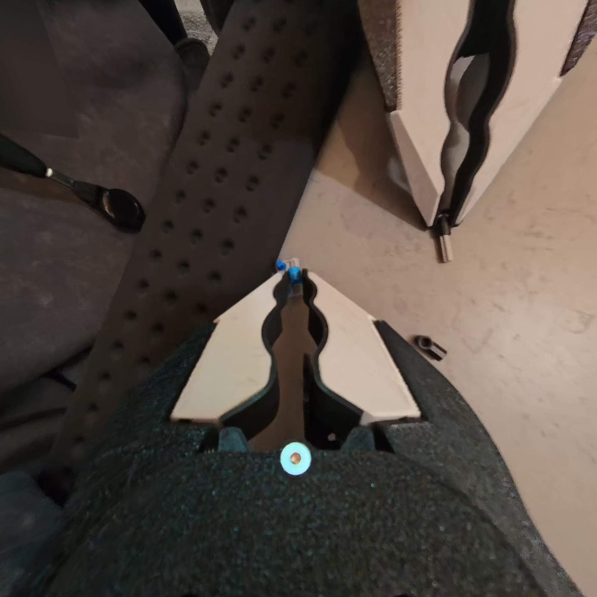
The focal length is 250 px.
### Out of pixel (23, 279) and pixel (179, 44), which is closer in?
pixel (23, 279)

### How far off is pixel (179, 44) from pixel (70, 444)?
roughly 405 millimeters

### From this vantage point, how far off is pixel (573, 319)?
roughly 130 millimeters

